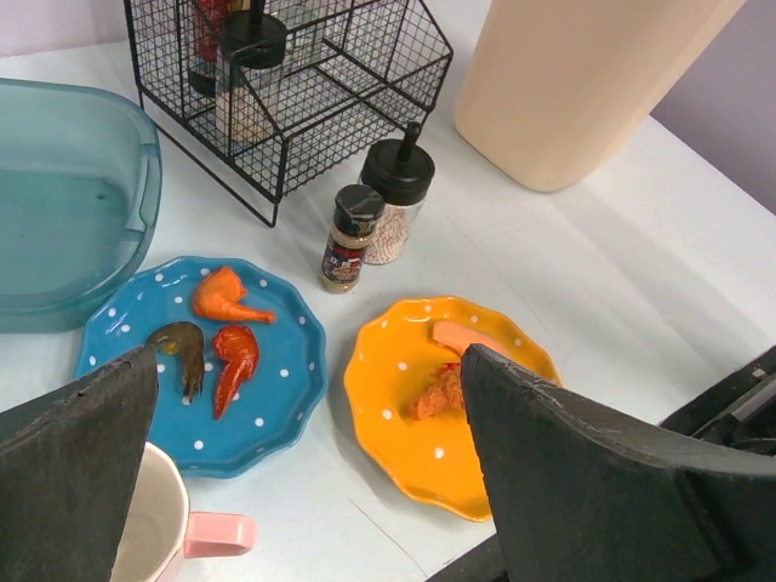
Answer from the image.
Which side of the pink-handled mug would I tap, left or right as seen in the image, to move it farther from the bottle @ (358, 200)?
right
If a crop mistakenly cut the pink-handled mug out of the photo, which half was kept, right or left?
right
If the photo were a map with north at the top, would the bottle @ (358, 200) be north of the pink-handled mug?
yes
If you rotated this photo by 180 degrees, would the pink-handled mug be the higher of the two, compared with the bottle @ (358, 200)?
yes
